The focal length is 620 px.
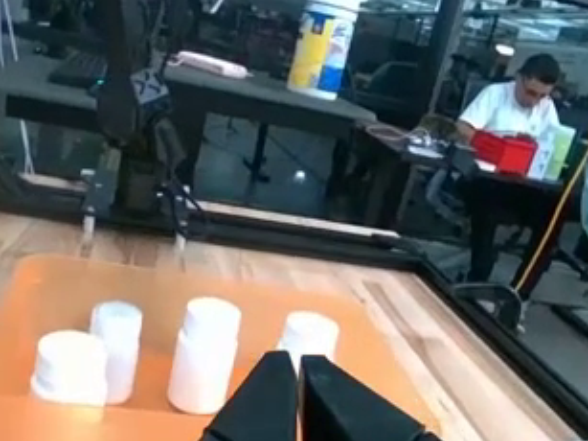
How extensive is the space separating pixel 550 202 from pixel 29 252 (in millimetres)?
2625

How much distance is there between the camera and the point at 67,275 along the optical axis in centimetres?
44.2

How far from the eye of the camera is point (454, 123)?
2929 millimetres

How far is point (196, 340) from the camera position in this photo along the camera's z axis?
39.7cm

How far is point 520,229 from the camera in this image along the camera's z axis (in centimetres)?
338.3

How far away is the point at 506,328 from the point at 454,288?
9.3 cm

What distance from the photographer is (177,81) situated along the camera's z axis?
3.842 ft

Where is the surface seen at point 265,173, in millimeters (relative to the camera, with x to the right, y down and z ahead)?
(-165, -254, 3457)

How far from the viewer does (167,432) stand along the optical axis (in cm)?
29.1

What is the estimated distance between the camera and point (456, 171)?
8.245 feet

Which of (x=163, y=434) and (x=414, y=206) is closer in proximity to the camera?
(x=163, y=434)

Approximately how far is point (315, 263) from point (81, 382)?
0.484 m

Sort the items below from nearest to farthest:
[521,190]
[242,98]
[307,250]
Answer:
[307,250]
[242,98]
[521,190]

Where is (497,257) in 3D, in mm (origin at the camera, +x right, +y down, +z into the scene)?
(1047, 200, 3306)

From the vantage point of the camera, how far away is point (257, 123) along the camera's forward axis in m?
1.227

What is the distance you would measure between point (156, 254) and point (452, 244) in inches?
122.52

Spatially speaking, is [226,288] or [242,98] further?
[242,98]

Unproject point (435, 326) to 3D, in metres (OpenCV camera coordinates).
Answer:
(0.149, 0.113, 0.663)

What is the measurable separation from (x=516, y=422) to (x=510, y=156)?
2200mm

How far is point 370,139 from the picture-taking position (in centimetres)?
274.2

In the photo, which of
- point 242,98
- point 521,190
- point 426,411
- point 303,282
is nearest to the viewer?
point 426,411

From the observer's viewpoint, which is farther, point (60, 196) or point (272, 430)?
point (60, 196)

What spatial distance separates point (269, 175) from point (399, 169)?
829 millimetres
